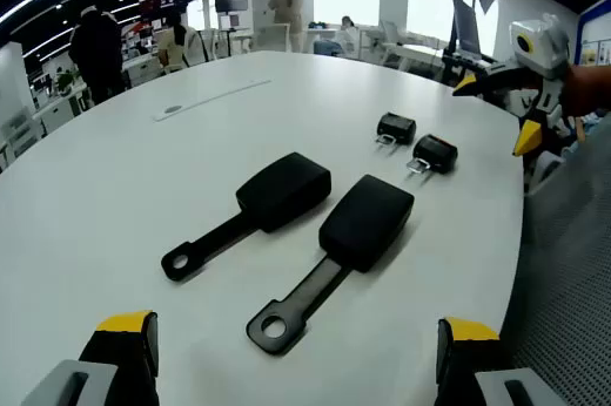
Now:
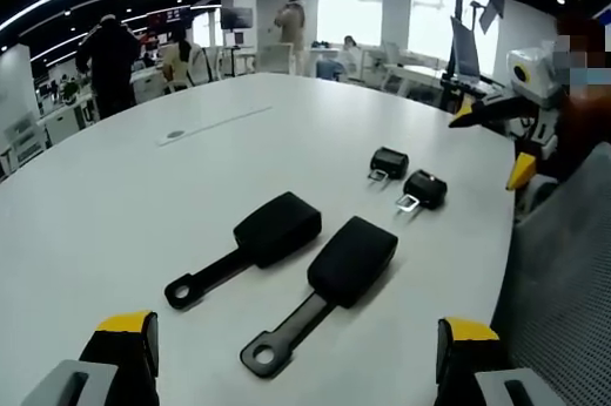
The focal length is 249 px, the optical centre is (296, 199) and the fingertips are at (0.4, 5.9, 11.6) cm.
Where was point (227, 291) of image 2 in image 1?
[229, 258]
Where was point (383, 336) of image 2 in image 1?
[403, 302]
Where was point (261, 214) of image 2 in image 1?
[265, 175]
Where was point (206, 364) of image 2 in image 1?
[208, 339]
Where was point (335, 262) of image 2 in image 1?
[348, 222]
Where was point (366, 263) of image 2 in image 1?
[381, 224]
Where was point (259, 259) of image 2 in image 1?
[264, 224]
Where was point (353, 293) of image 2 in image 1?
[369, 256]
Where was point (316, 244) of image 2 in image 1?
[326, 206]
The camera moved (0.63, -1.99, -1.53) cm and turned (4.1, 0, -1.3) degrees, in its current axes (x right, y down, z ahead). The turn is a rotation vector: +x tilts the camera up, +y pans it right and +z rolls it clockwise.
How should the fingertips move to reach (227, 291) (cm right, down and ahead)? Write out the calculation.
Match in image 1: (229, 258)
Lens distortion: too large to triangulate
Depth by eye ≈ 19.4 cm
Right of the camera ≈ -5.8 cm
Down from the camera ≈ 7.8 cm
From the fingertips = (right, down, depth) - fingertips = (-5.8, 7.8, 19.4) - (0.4, 5.9, 11.6) = (-6.2, 1.9, 7.8) cm
Between the fingers? no
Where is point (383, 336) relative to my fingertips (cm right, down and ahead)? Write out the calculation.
Match in image 1: (403, 302)
Lens distortion: large, but it mostly cancels out here
Without the rotation = (403, 302) rotated by (-4.1, 0, 1.3) degrees = (404, 326)
Shift in x = 404 - 383 = 21 px
Pixels from centre = 404 - 296 = 108 px
Depth = (focal length * move right - pixels from centre * move ahead) / shift = (249 * 0.63 - 108 * (-1.53)) / 21 = (156.87 - (-165.24)) / 21 = 322.11 / 21 = 15.3 cm
Right of the camera ≈ 6.3 cm
Down from the camera ≈ 9.9 cm
From the fingertips = (right, down, depth) - fingertips = (6.3, 9.9, 15.3) - (0.4, 5.9, 11.6) = (5.9, 4.0, 3.7) cm
Between the fingers? no
